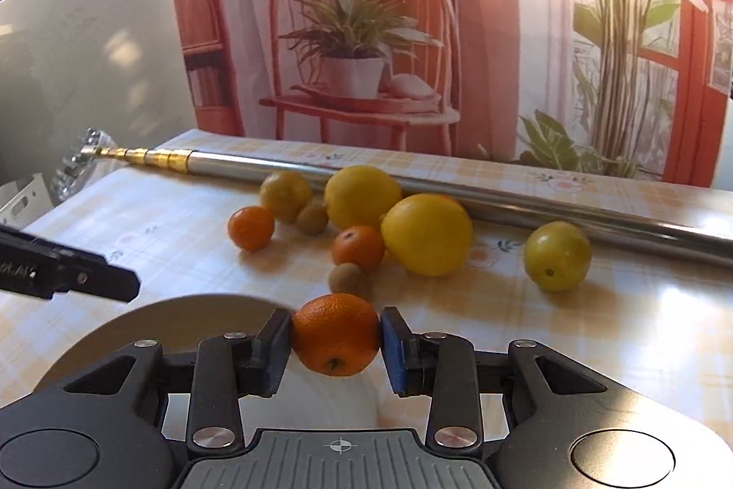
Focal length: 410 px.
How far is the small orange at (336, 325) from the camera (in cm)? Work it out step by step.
Physical span ≈ 2.6 cm
Edge pixels: (336, 293), (336, 376)
Span in pixels = 376 − 293 = 83 px
Depth = focal length × physical span / span in pixels = 410 × 2.6 / 83 = 12.8 cm
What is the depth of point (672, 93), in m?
0.47
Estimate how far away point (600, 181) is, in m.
0.38
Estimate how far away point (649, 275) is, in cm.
24.3
